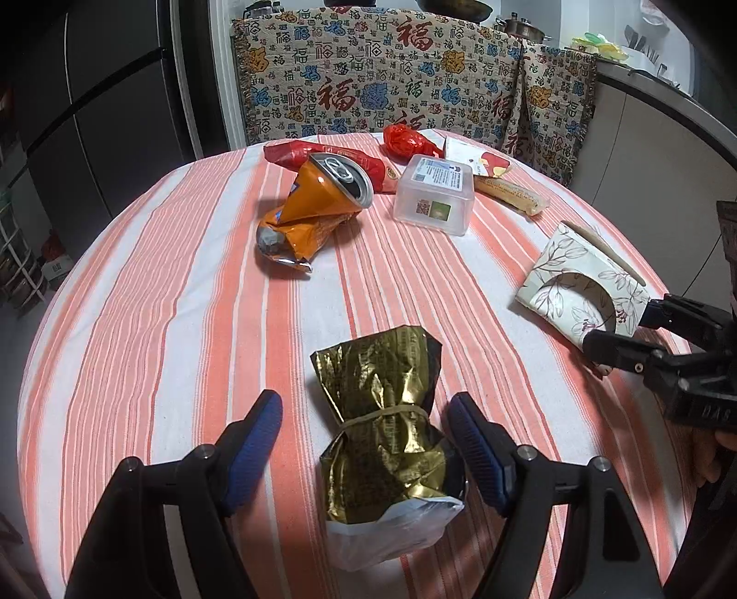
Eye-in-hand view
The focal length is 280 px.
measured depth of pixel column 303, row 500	9.3 centimetres
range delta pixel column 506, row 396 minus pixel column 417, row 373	2.4 centimetres
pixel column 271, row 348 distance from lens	13.4 centimetres
